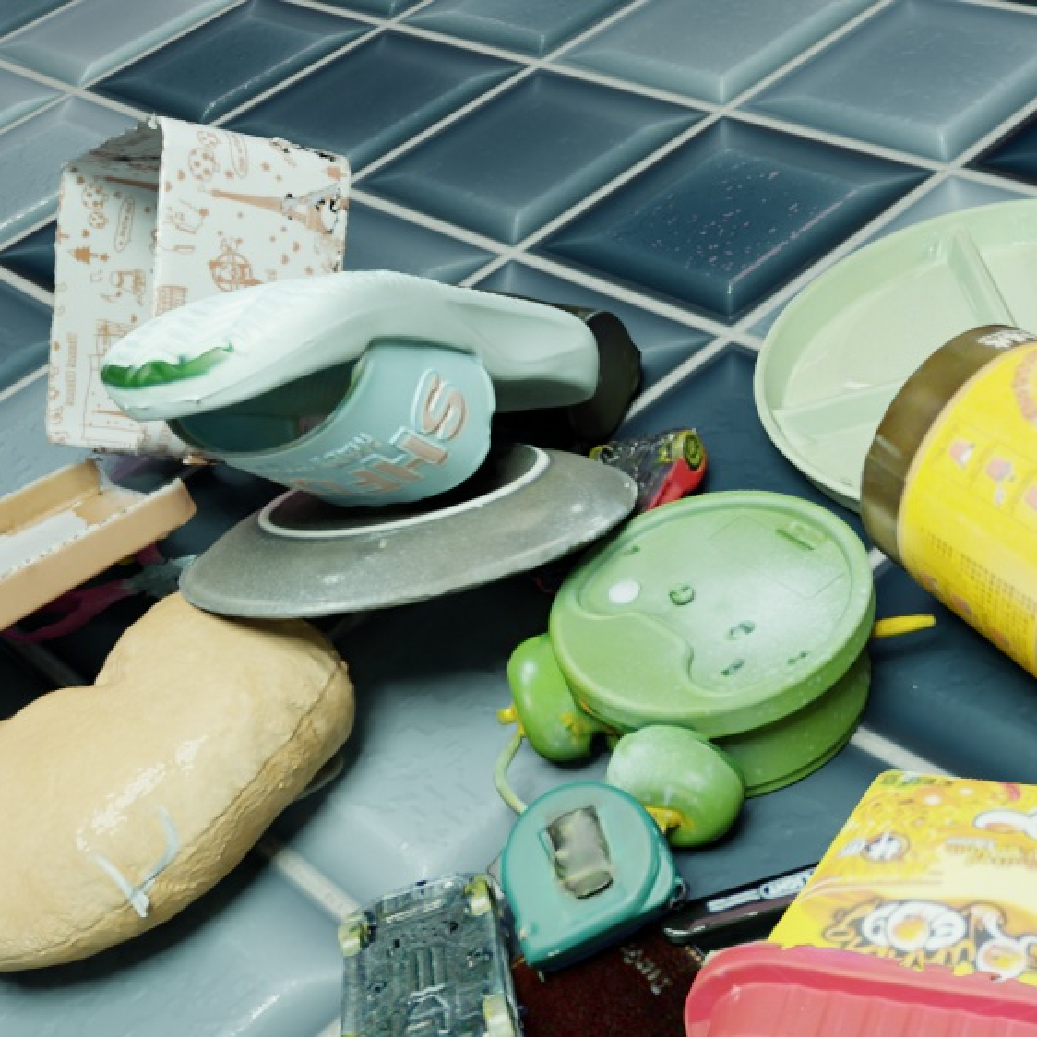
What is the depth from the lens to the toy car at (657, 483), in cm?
70.0
